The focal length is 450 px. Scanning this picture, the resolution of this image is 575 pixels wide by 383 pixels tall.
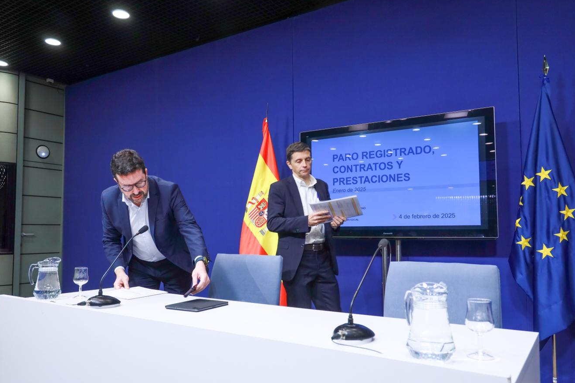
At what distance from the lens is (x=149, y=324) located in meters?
1.48

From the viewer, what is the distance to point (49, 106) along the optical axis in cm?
595

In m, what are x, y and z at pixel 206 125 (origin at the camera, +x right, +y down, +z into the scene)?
(-0.85, -0.69, 4.69)

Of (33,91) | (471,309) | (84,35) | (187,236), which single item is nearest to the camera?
(471,309)

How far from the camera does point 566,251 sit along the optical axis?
274cm

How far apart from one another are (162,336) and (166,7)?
343 cm

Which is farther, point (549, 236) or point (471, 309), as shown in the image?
point (549, 236)

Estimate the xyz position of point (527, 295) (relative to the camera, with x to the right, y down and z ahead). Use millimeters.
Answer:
(1527, 664, 2919)

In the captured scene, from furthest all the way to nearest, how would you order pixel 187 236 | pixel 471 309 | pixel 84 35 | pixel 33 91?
pixel 33 91
pixel 84 35
pixel 187 236
pixel 471 309

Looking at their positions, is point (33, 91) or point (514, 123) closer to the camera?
point (514, 123)

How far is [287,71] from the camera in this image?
4.22m

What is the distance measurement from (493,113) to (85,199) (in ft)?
15.8

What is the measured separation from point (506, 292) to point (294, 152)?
1.76 meters

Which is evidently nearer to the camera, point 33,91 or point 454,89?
point 454,89

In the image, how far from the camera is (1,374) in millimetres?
1916

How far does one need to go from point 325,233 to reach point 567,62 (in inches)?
76.6

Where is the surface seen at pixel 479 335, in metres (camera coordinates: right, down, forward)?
(0.47, 0.35, 1.11)

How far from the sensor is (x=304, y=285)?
290 centimetres

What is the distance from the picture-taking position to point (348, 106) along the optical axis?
152 inches

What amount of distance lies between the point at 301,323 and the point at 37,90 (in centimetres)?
575

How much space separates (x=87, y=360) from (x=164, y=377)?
0.40 m

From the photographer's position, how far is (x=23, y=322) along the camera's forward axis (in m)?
1.86

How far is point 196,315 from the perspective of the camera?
1.62m
